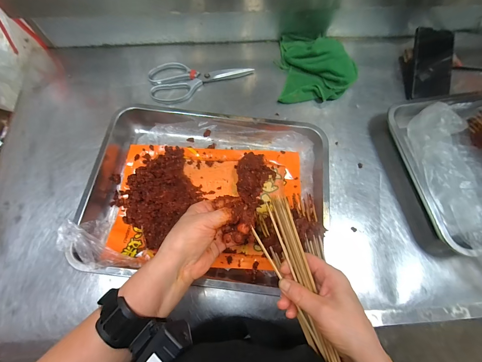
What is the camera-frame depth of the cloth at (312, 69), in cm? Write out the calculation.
Edges: (281, 68), (357, 68)
Real size across the view ≈ 16.6 cm
Apparent size = 357 − 281 = 76 px
Focal length ≈ 230 px
Distance from the camera = focal length × real size / apparent size = 230 × 16.6 / 76 = 50.2 cm
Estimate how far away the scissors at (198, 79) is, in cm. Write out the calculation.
Edges: (148, 72), (253, 72)
Real size across the view ≈ 22.7 cm
Apparent size = 253 − 148 = 105 px
Distance from the camera = focal length × real size / apparent size = 230 × 22.7 / 105 = 49.7 cm
